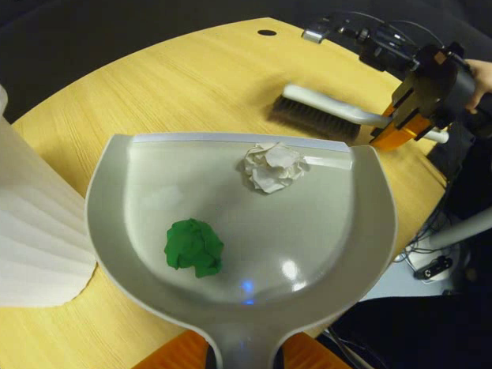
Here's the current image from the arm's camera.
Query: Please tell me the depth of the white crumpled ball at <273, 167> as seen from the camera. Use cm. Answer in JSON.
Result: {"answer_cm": 16.3}
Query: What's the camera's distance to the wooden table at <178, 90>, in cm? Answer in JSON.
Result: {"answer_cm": 34.4}
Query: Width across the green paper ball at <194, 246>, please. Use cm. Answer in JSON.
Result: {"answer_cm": 3.6}
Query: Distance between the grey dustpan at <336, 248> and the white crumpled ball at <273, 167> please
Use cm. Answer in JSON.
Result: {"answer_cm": 7.3}
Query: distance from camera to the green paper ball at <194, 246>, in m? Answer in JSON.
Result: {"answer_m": 0.151}
